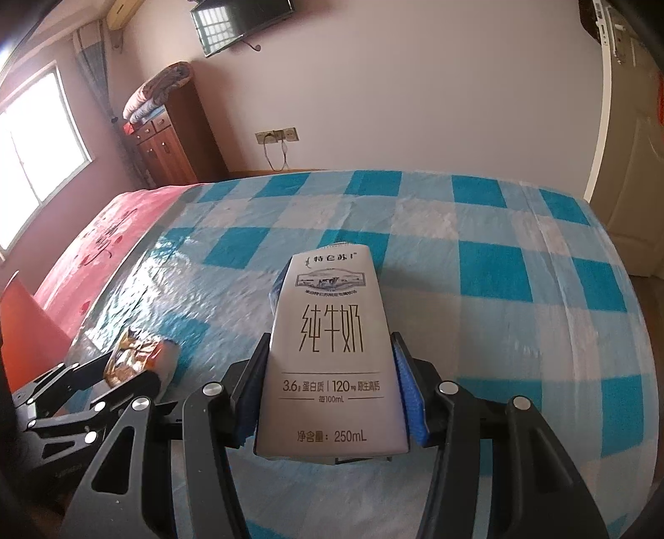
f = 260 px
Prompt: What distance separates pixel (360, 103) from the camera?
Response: 109.0 centimetres.

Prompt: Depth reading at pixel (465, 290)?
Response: 15.5 centimetres.

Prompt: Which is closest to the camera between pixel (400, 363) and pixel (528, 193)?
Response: Pixel (400, 363).

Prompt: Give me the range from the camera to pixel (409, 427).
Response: 7.2 centimetres.

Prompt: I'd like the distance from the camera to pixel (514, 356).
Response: 11.7 centimetres.

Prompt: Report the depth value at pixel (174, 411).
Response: 6.4 centimetres.

